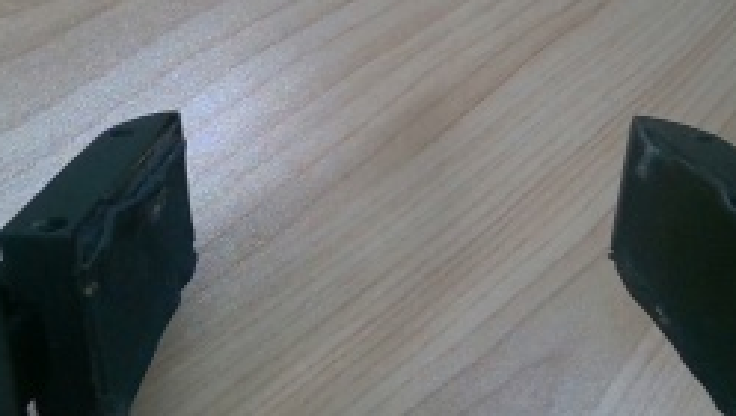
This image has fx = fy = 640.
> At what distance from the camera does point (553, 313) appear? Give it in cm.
14.4 centimeters.
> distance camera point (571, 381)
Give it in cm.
14.0 centimeters.
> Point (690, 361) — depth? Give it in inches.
3.5 inches.
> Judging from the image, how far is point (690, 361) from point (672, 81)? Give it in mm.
119 millimeters.
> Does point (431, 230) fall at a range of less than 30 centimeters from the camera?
Yes.
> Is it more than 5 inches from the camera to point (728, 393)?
No.
